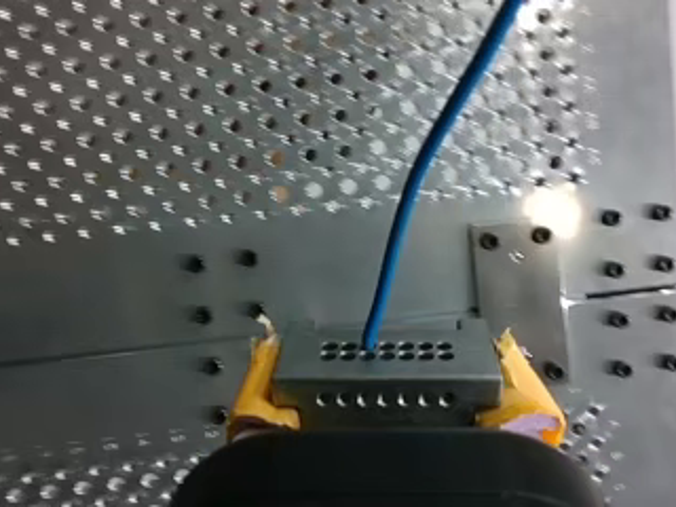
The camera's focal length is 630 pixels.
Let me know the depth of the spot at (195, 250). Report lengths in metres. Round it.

0.37 metres

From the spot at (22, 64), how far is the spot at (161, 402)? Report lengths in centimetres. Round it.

20 centimetres

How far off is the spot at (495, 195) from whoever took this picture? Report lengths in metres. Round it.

0.36 metres

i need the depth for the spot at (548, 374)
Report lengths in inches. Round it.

15 inches

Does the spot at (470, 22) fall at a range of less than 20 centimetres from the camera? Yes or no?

no

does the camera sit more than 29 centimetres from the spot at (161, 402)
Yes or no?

yes

